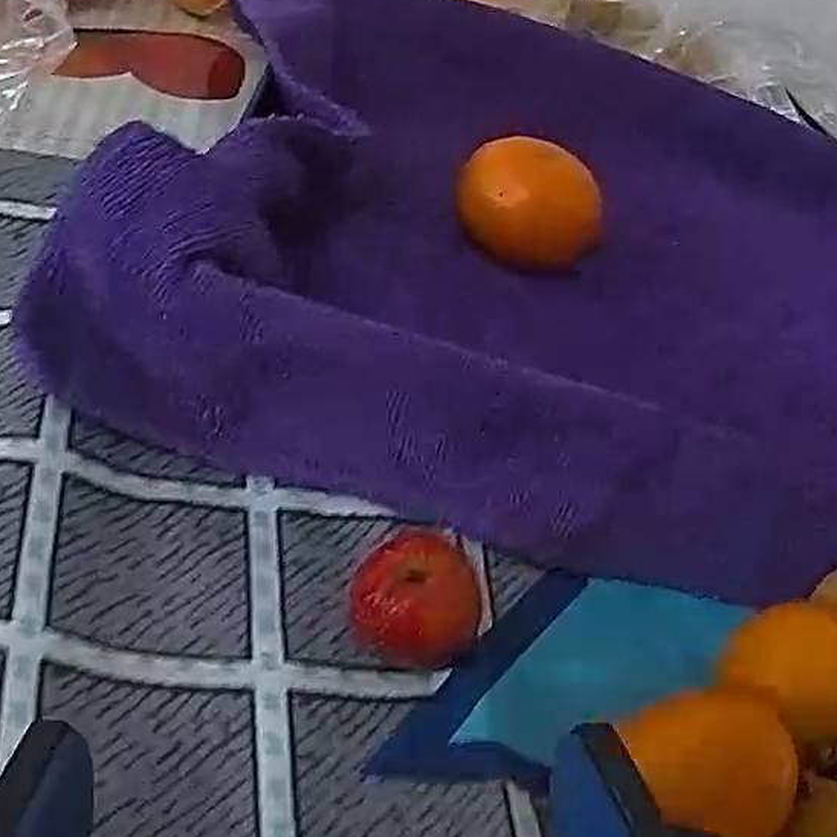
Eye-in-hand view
Placing a thin print of this photo face down on a lightbox and looking down through the paper, which side would the purple cloth at (740, 400) appear on: left or right?
left
Facing the same way as the lens, would the purple cloth at (740, 400) be off to your left or right?
right
